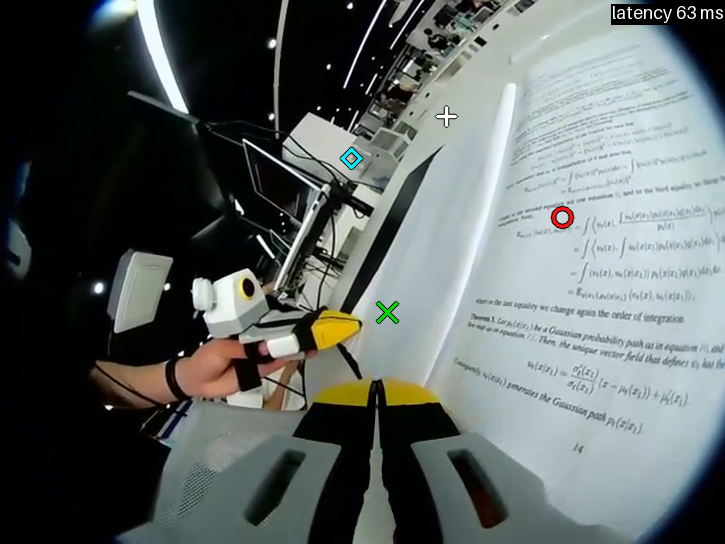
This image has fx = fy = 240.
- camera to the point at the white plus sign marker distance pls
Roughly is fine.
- roughly 40 cm
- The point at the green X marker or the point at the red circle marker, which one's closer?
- the point at the red circle marker
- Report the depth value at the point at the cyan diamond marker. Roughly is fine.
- roughly 406 cm
